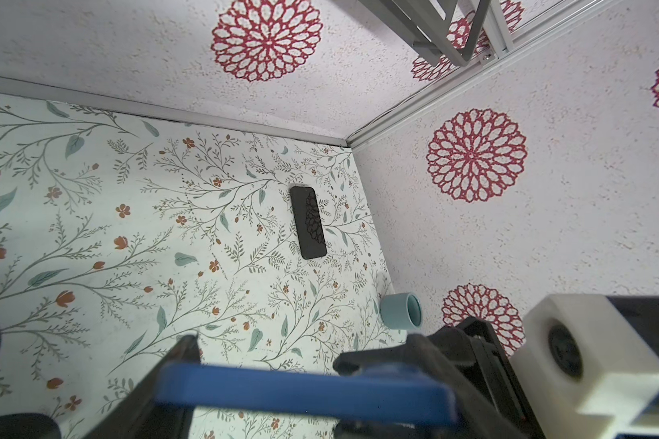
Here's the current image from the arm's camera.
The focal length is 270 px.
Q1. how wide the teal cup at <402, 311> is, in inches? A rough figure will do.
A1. About 4in.

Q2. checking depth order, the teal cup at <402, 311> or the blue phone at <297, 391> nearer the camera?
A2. The blue phone is closer.

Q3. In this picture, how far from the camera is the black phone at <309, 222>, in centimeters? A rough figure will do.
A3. I'd estimate 56cm.

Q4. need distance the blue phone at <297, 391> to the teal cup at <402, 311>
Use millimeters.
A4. It's about 631mm.

